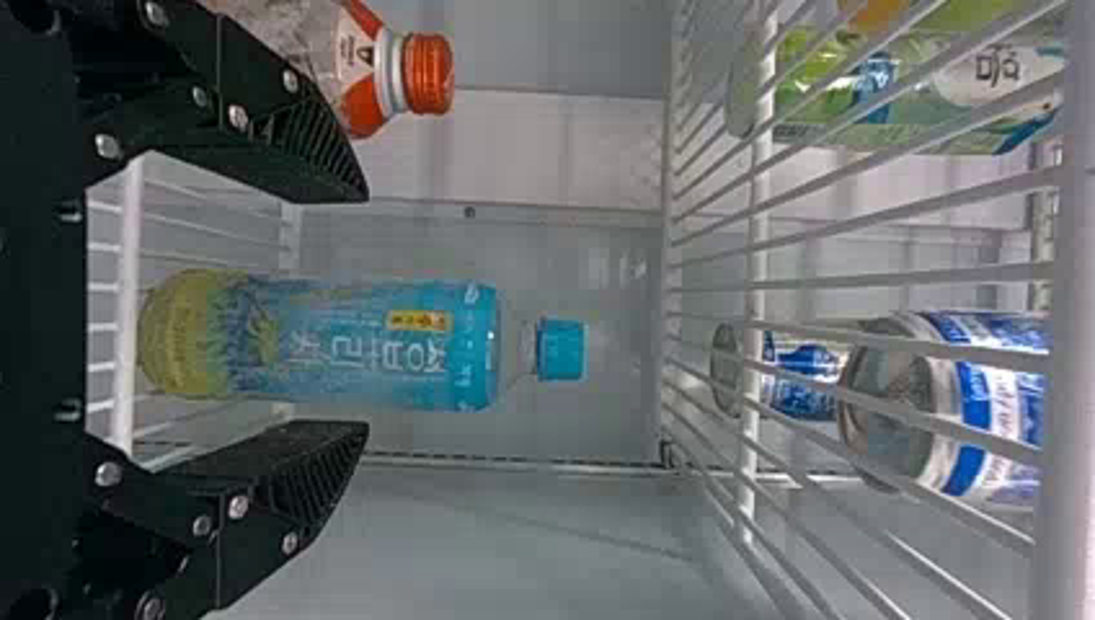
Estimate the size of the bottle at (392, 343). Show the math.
Physical size ≈ 20.1 cm
Edge pixels: (141, 332), (582, 352)
Size in pixels = √((582 - 141)² + (352 - 332)²) = 441 px
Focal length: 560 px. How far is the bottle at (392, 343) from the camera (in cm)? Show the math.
Depth = focal length · physical size / size in pixels = 560 · 20.1 / 441 = 25.5 cm
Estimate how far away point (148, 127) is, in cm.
11.1
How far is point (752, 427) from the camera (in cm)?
24.9
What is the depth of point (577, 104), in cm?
42.0
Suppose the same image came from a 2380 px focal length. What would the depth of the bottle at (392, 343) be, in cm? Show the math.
Depth = focal length · physical size / size in pixels = 2380 · 20.1 / 441 = 108.5 cm
